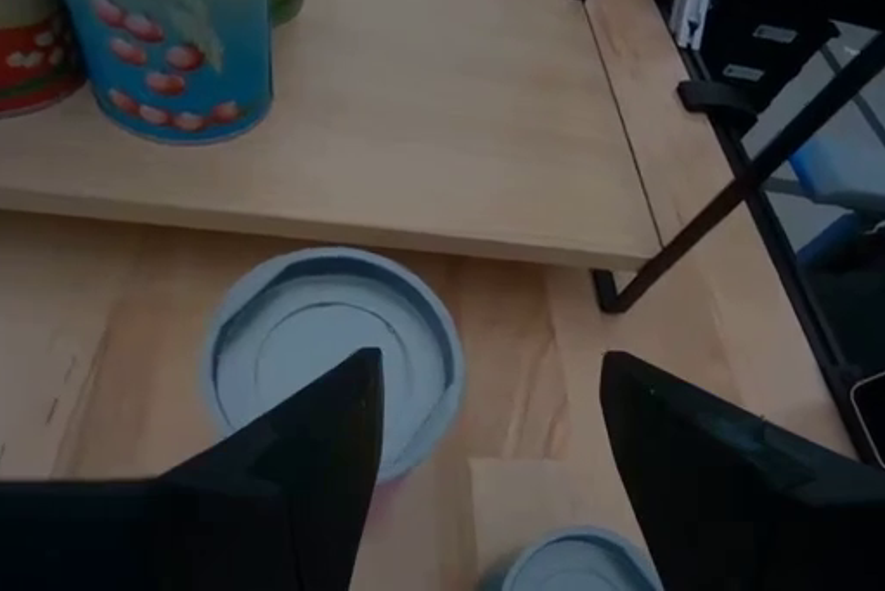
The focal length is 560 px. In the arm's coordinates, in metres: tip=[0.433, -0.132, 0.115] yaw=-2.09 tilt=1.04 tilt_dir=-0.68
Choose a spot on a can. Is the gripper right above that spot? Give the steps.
Can: pixel (174, 28)
Spot straight below the gripper: (399, 535)
Offset right in the picture ~ -0.096 m
Offset up in the picture ~ 0.115 m
Picture right, in the arm's axes = (cos(yaw), sin(yaw)) = (cos(-2.09), sin(-2.09)) = (-0.496, -0.868)
Picture up, in the arm's axes = (-sin(yaw), cos(yaw)) = (0.868, -0.496)
Move = offset right * picture right + offset up * picture up = -0.096 * (-0.496, -0.868) + 0.115 * (0.868, -0.496) = (0.147, 0.026) m
Goal = tip + move = (0.433, -0.132) + (0.147, 0.026) = (0.580, -0.106) m
Distance to move = sqrt(0.147**2 + 0.026**2) = 0.149 m
Lined up (within 0.02 m)? 0.149 >= 0.02, so no
